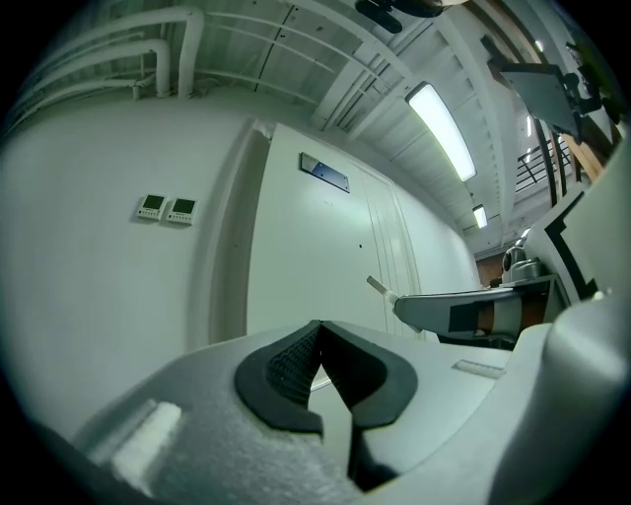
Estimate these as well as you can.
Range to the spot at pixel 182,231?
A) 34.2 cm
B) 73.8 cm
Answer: A) 34.2 cm
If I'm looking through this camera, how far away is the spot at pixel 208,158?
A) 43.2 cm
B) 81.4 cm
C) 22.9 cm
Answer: A) 43.2 cm
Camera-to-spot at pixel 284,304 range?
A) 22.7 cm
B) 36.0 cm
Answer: B) 36.0 cm
